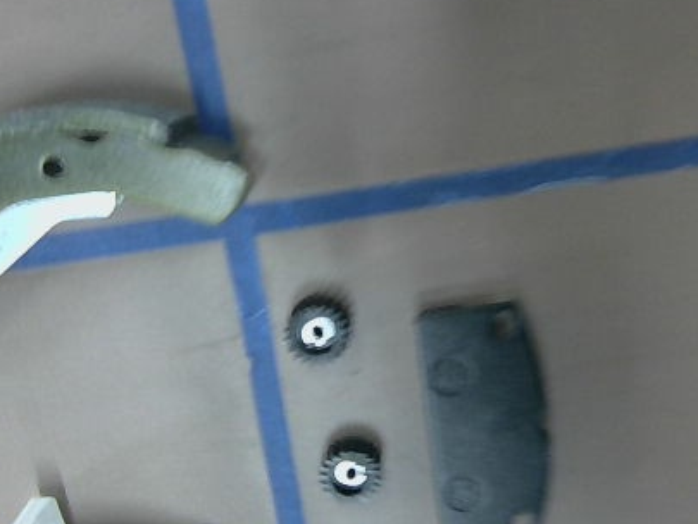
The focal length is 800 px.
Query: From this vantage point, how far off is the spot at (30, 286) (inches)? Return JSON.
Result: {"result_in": 11.9}
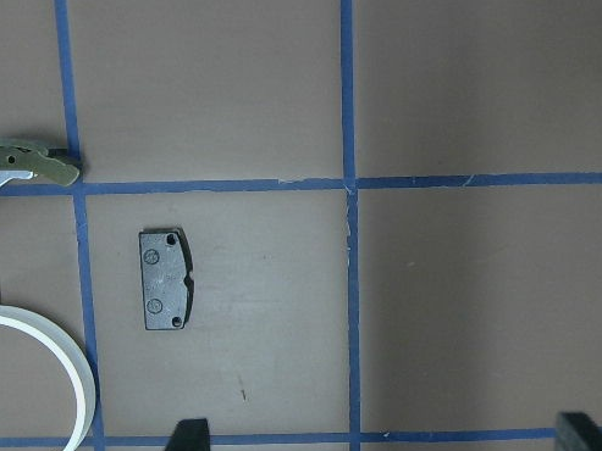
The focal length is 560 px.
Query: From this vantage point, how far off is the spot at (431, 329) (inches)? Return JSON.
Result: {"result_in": 19.9}
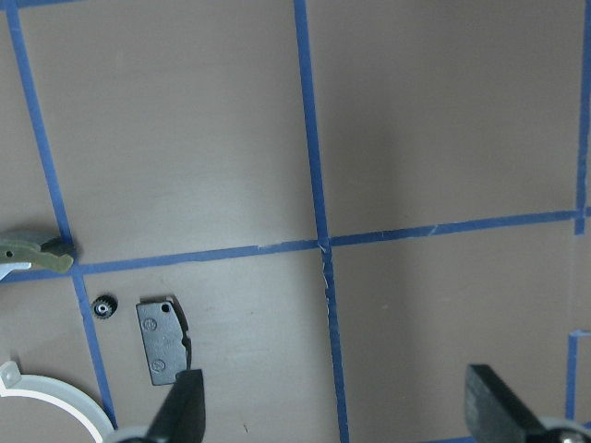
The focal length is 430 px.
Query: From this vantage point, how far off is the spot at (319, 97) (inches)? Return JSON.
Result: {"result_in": 15.2}
